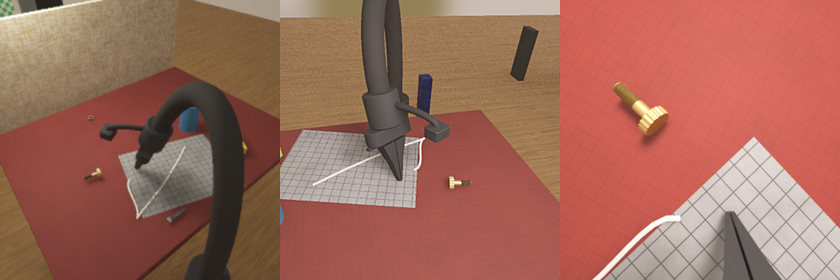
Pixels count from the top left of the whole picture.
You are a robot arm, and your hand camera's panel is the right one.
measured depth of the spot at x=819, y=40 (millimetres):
159
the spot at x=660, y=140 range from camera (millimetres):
142
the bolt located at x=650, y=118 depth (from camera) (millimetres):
115
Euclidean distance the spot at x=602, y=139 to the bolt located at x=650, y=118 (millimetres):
64
